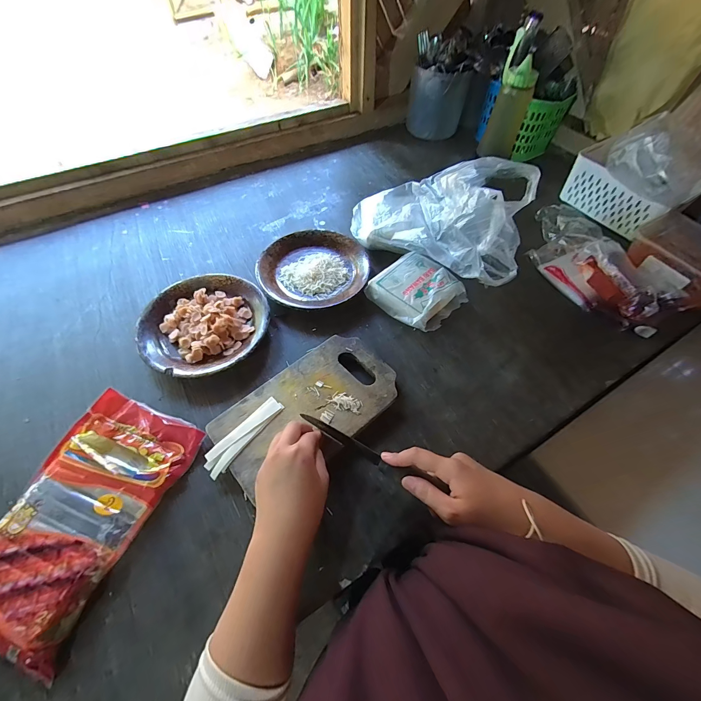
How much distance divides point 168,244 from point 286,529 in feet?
1.81

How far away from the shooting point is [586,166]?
62.7 cm

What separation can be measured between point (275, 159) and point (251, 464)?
0.71 meters

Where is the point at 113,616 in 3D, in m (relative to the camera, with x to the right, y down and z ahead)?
(-0.228, 0.256, 0.311)

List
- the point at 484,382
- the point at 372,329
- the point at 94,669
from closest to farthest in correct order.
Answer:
the point at 94,669 → the point at 484,382 → the point at 372,329

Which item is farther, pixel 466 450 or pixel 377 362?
pixel 377 362

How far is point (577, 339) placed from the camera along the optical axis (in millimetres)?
502

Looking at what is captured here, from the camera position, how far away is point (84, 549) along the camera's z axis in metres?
0.32

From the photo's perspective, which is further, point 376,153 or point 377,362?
point 376,153

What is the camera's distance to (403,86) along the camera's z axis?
32.40 inches

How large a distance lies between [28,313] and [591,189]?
3.377 feet

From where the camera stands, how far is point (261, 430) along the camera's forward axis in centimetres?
39.9

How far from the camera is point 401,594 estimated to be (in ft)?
0.84

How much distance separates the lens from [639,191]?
1.842ft

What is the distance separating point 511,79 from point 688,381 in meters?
0.74

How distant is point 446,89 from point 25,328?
3.084 ft

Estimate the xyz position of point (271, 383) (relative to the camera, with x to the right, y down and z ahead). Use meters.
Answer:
(-0.107, 0.045, 0.436)

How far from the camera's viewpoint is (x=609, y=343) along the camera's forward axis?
50.7 cm

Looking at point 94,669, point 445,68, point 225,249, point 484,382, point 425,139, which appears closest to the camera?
point 94,669

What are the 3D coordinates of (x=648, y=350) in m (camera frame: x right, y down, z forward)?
(0.469, 0.000, 0.507)

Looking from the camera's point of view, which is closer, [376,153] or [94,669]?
[94,669]

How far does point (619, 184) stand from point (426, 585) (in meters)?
0.73

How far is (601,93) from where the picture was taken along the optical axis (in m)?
0.70
